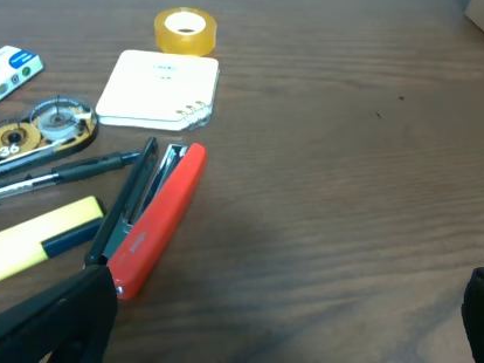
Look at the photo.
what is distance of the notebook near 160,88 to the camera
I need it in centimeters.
about 29.2 cm
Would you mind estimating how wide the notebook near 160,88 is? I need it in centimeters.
about 8.0 cm
